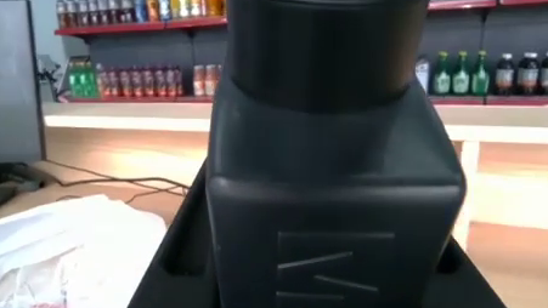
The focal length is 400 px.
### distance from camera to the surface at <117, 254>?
Maybe 45.5 cm.

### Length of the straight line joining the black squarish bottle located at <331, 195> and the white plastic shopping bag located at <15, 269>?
Looks like 59.6 cm.

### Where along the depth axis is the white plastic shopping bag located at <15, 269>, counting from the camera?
I'd estimate 51.2 cm.

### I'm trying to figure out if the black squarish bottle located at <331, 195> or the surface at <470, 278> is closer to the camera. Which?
The black squarish bottle located at <331, 195> is closest.

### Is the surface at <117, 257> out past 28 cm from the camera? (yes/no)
Yes.

